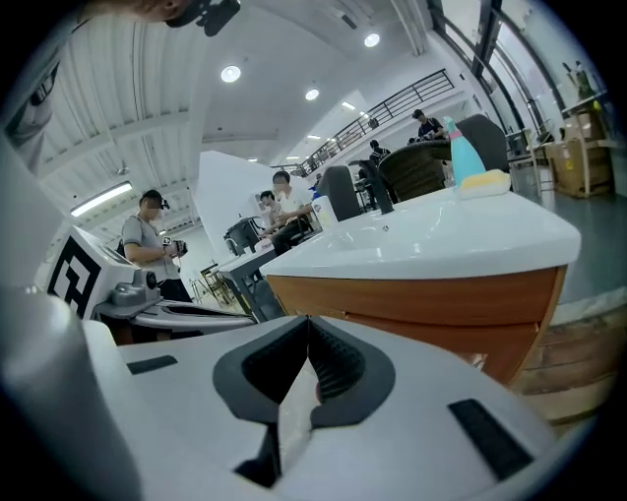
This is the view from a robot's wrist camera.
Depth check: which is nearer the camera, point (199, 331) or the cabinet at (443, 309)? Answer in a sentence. The nearer one is point (199, 331).
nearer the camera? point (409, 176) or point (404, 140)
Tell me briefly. Closer: point (409, 176)
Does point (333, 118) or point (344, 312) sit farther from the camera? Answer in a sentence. I think point (333, 118).
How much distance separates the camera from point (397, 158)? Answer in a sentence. The camera is 0.537 meters from point (397, 158).
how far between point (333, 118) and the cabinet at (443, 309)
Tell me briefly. 6.856 meters
